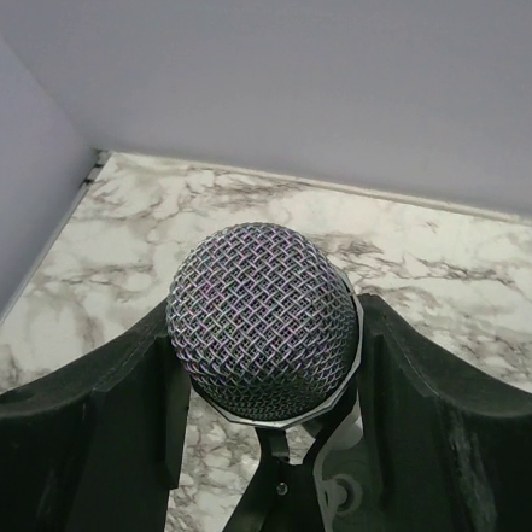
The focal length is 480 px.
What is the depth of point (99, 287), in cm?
59.8
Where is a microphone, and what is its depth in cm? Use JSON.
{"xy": [264, 317], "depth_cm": 10.9}
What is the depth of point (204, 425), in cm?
48.7
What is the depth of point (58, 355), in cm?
56.0
